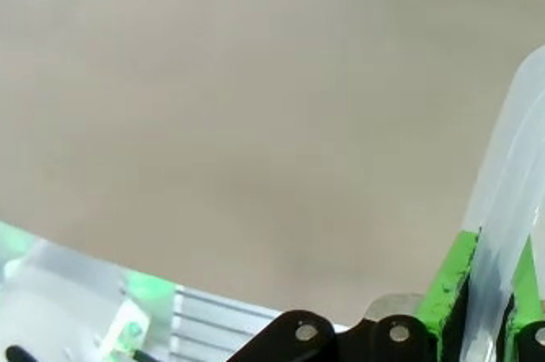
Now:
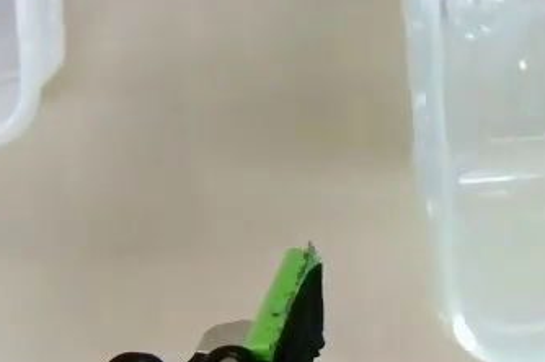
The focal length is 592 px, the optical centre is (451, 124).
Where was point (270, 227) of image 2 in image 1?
[259, 94]
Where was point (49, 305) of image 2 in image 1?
[7, 99]
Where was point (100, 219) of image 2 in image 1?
[94, 24]
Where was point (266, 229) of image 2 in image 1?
[255, 95]
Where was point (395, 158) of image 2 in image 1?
[413, 70]
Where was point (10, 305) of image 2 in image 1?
out of view
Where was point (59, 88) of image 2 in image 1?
out of view
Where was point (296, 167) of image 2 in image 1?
[310, 40]
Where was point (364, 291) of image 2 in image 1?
[329, 202]
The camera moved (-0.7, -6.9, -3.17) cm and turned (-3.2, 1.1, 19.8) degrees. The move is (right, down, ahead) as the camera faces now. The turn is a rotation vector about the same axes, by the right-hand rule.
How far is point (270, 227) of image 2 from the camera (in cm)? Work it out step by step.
In image 1: (259, 94)
Lens distortion: too large to triangulate
Depth: about 40.7 cm
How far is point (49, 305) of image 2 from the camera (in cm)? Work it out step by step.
In image 1: (7, 99)
Lens distortion: too large to triangulate
Depth: about 38.2 cm
